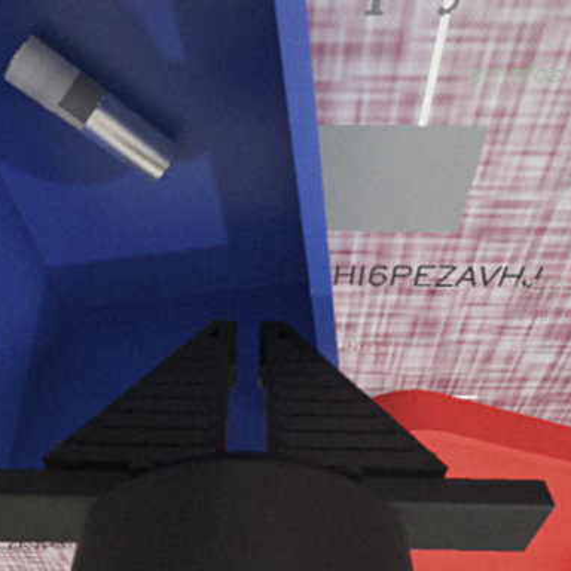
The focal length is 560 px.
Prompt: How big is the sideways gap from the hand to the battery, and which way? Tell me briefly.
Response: I'd say 5 cm left.

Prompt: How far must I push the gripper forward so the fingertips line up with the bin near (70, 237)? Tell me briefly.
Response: Still 6 cm.

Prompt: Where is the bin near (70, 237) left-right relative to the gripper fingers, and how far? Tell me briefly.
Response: 7 cm left, approximately.

